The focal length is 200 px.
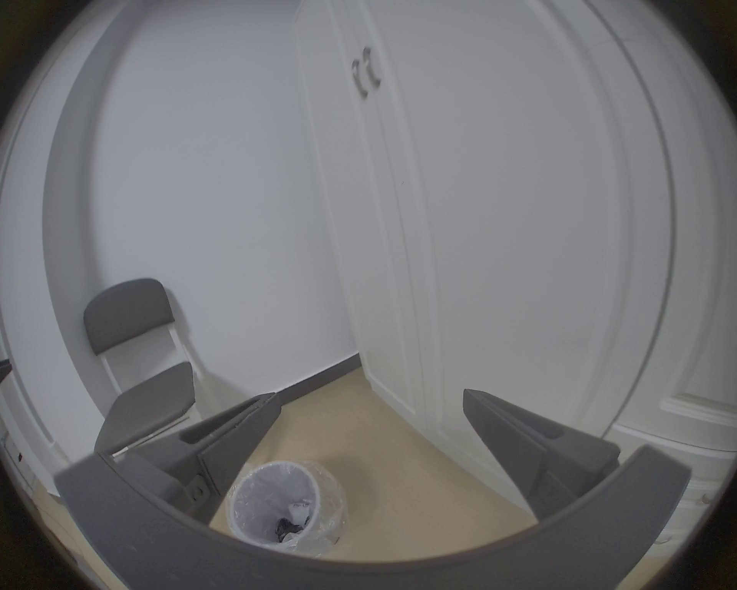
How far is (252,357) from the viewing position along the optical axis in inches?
31.79

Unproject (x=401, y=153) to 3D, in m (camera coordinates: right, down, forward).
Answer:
(0.060, -0.255, 0.310)

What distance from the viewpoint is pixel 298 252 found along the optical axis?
2.818ft

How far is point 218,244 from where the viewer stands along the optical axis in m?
0.673

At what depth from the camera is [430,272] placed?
357 mm

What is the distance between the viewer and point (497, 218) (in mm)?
221

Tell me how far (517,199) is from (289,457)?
989 mm

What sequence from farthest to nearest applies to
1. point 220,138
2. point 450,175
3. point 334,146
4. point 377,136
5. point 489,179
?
1. point 220,138
2. point 334,146
3. point 377,136
4. point 450,175
5. point 489,179

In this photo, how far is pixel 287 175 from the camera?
0.769 meters

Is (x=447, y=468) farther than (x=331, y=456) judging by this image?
No

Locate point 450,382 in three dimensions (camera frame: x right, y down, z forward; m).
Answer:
(0.182, 0.191, 0.402)

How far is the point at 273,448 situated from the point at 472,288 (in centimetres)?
93.6

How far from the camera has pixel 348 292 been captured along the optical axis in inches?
28.54

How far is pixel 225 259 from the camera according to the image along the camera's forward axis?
698 mm

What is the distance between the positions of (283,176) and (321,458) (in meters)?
1.163

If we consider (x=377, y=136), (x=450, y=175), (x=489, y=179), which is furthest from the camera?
(x=377, y=136)

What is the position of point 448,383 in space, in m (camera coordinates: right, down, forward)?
(0.181, 0.198, 0.408)

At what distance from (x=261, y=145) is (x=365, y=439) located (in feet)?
4.256

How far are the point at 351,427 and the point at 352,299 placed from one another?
535 millimetres

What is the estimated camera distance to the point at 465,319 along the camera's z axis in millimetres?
322

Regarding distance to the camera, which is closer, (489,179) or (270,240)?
(489,179)

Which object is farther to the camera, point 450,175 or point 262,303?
point 262,303

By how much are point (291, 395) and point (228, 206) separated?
929 mm
